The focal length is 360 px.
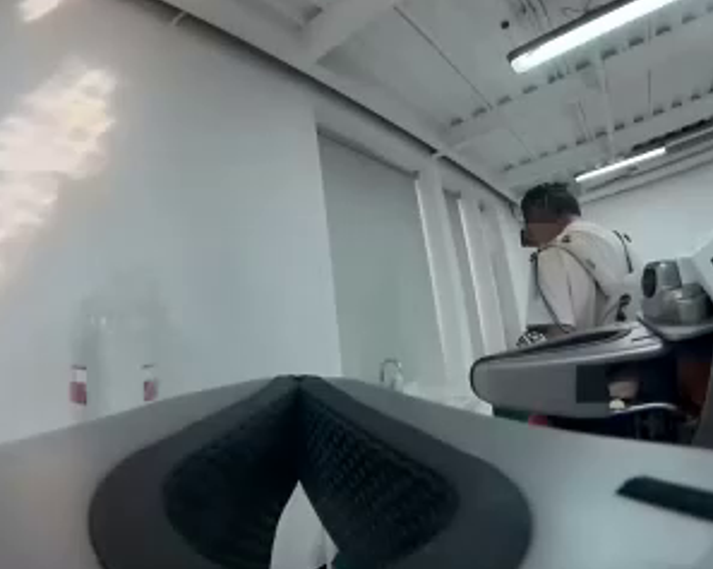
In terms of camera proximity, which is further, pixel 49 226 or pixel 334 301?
pixel 334 301

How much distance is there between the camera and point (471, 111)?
3.02 metres

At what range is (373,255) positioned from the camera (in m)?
2.55

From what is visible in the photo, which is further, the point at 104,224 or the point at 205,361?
the point at 205,361

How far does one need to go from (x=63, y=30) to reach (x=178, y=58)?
21.70 inches

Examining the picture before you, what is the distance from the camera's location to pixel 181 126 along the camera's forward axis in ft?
4.33

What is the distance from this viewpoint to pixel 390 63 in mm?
2232

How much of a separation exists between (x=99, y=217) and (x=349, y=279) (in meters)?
1.50

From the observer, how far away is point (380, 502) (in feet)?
0.27

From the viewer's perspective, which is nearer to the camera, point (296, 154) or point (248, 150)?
point (248, 150)

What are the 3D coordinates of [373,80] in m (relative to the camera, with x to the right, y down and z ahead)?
(0.164, -1.473, 2.385)

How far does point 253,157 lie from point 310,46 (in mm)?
790

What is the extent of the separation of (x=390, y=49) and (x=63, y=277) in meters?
2.27

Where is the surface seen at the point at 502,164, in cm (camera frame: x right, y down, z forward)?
(181.7, -138.6, 418.6)

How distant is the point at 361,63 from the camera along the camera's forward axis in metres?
2.19

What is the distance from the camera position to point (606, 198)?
14.248 ft

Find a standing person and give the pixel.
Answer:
[567, 267]

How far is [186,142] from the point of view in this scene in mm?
1327
